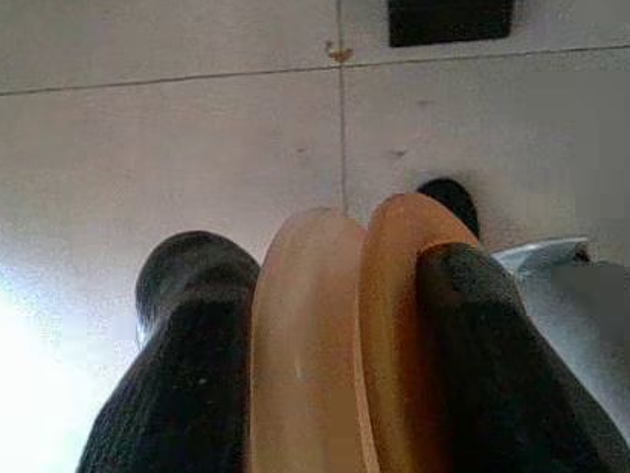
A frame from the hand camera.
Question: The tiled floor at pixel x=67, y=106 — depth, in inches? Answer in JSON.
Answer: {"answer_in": 27.0}

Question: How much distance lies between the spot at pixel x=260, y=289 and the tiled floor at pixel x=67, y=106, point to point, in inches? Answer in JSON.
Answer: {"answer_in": 26.6}

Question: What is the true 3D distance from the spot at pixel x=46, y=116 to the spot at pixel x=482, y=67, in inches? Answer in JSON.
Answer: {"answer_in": 18.9}

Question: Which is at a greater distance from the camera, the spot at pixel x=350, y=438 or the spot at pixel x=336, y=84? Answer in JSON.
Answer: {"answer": "spot at pixel x=336, y=84"}

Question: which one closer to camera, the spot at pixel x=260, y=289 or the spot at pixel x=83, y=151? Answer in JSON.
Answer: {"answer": "spot at pixel x=260, y=289"}

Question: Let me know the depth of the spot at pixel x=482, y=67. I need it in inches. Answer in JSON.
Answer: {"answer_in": 24.4}

